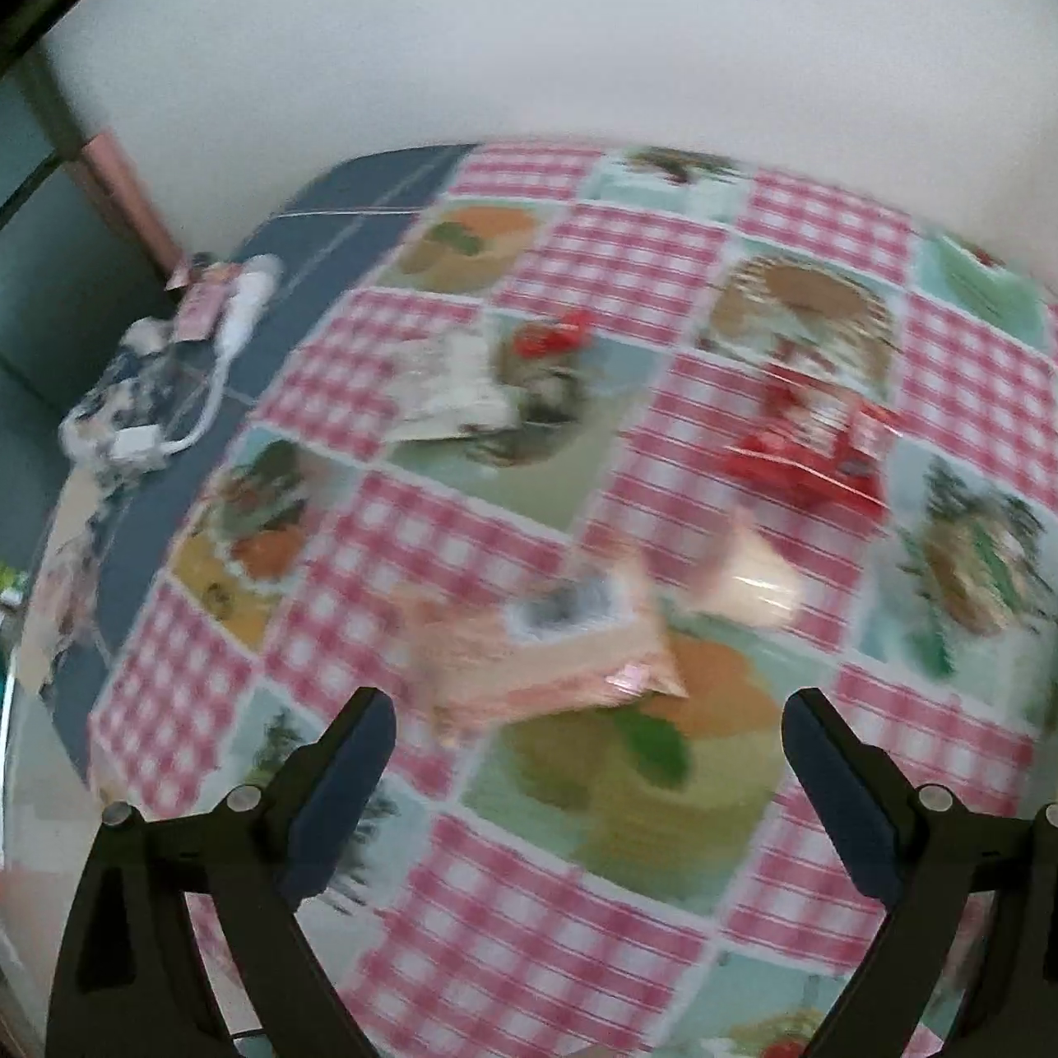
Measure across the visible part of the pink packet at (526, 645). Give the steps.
Actual size ≈ 9.3 cm
Endpoints: (410, 669), (663, 619)
Size in pixels = √((663 − 410)² + (669 − 619)²) = 258 px
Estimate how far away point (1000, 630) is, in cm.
17.7
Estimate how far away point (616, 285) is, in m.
0.279
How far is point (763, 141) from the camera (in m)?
0.300
